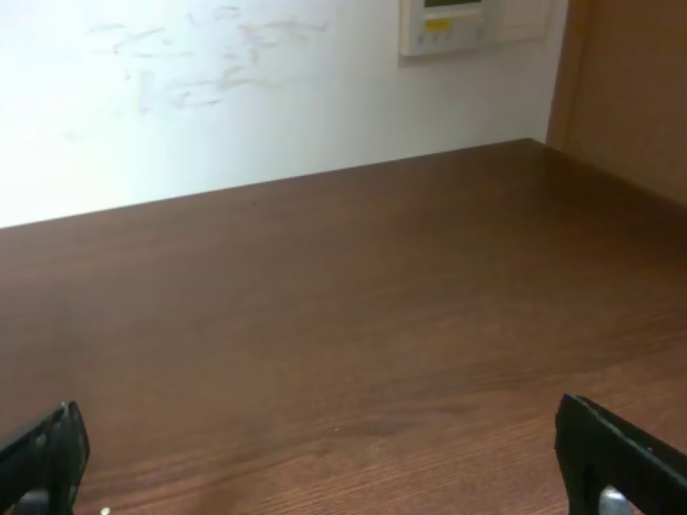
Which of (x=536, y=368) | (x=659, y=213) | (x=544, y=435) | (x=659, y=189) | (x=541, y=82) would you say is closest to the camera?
(x=544, y=435)

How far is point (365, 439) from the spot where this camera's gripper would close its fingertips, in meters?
0.21

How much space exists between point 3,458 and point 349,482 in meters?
0.23

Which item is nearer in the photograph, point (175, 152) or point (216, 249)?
point (216, 249)

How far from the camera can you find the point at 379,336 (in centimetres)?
36.5

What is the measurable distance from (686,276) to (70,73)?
638 mm

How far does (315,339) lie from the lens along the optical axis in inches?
14.29

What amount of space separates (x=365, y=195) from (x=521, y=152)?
264mm

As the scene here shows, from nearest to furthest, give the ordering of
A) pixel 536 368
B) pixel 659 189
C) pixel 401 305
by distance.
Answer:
1. pixel 536 368
2. pixel 401 305
3. pixel 659 189

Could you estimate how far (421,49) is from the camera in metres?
0.59

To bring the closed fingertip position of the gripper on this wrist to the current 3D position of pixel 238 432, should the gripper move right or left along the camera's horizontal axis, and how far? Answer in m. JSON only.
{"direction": "left", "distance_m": 0.060}

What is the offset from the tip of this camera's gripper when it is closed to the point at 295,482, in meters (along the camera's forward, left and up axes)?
(0.168, 0.020, -0.094)

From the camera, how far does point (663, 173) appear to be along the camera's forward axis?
0.57m

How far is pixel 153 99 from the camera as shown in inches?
20.71

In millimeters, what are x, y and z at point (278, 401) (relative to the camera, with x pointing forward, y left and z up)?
(312, 45, -97)

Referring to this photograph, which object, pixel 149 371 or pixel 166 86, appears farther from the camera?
pixel 166 86

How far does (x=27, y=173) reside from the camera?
517 millimetres

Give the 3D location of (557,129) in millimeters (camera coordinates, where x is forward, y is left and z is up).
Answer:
(709, -314, 190)

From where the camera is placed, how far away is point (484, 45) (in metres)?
0.62

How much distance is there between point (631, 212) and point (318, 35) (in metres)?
0.41

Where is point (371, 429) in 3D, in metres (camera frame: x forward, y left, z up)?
(0.293, -0.017, -0.108)

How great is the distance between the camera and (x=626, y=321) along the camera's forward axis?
37.7 centimetres

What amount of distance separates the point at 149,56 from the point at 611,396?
53.9 cm

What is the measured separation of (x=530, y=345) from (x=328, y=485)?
0.18m

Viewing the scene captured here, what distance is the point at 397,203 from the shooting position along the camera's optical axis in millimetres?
561

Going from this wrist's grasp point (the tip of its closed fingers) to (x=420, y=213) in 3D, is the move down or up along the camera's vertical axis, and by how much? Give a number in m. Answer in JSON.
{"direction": "up", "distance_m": 0.084}

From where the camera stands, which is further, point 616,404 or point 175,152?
point 175,152
